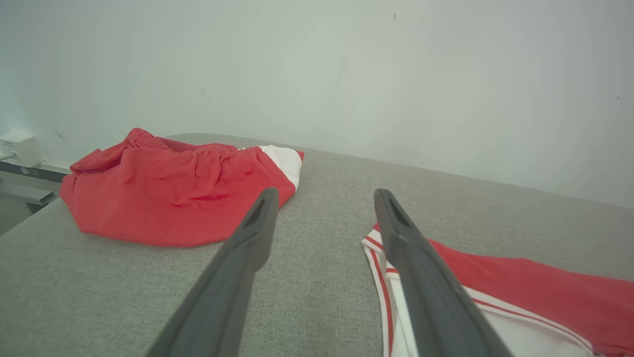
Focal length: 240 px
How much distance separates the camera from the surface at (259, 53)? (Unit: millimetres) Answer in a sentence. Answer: The surface at (259, 53) lies at roughly 527 millimetres from the camera.
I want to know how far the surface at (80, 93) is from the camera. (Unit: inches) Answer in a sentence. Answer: From the lens, the surface at (80, 93) is about 23.6 inches away.
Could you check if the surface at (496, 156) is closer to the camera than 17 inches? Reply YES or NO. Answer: NO
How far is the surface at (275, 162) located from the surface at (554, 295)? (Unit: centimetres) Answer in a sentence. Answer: In the real scene, the surface at (275, 162) and the surface at (554, 295) are separated by 31.9 centimetres, point to point.
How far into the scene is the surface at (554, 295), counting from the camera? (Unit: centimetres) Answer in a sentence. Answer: Looking through the camera, the surface at (554, 295) is about 21.2 centimetres away.
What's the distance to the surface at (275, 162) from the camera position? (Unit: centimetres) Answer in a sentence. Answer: The camera sees the surface at (275, 162) at a depth of 30.1 centimetres.
